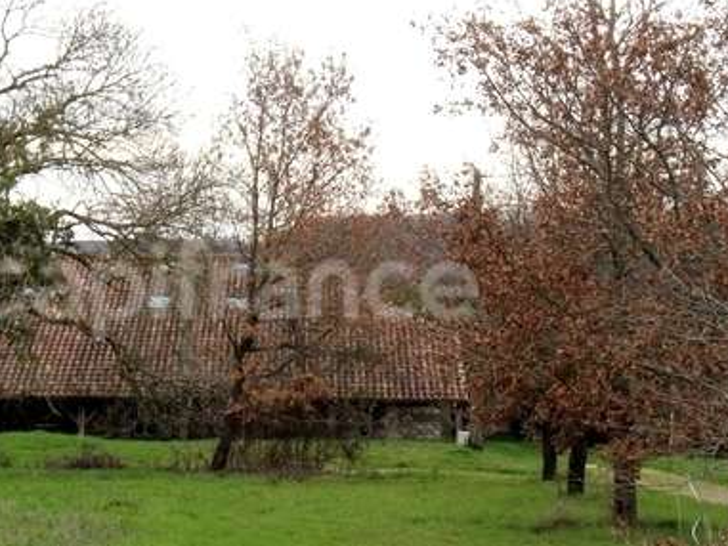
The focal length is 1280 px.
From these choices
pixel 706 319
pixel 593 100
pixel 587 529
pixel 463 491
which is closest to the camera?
pixel 706 319

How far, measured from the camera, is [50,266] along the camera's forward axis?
1004 inches

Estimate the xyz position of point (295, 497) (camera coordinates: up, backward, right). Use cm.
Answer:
(-360, -2066, -112)

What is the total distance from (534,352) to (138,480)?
10428 mm

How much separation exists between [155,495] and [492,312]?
6868 millimetres

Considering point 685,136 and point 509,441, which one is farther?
point 509,441

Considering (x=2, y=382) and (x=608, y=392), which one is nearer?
(x=608, y=392)

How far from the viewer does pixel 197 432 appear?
32867 millimetres

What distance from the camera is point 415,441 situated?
36458mm

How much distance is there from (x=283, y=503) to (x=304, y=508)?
2.83ft

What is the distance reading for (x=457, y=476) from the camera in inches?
1076

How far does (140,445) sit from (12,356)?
17.2 ft

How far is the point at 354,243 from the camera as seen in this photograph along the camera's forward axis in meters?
26.4

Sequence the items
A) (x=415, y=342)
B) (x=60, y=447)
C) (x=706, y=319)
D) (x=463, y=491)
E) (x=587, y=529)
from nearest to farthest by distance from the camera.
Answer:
(x=706, y=319)
(x=587, y=529)
(x=463, y=491)
(x=60, y=447)
(x=415, y=342)

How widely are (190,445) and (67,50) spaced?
10.8 meters

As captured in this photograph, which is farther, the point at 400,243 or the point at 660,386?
the point at 400,243

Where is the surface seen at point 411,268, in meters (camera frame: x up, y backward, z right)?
(0.10, -26.44, 0.96)

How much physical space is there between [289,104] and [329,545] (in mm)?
13324

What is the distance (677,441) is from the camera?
38.8 feet

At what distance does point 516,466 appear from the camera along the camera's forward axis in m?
32.0

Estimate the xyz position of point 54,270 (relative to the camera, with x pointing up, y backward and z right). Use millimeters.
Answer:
(47, -25614, -6309)

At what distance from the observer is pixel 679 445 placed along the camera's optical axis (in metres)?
11.9

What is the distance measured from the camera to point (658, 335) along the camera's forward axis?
1176 centimetres
